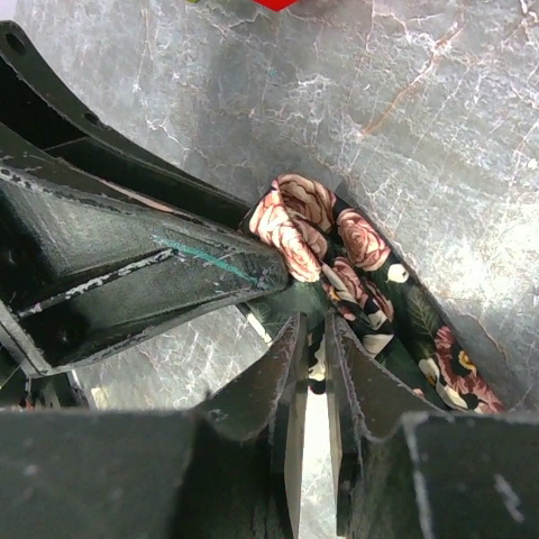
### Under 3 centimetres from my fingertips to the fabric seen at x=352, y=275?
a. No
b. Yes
b.

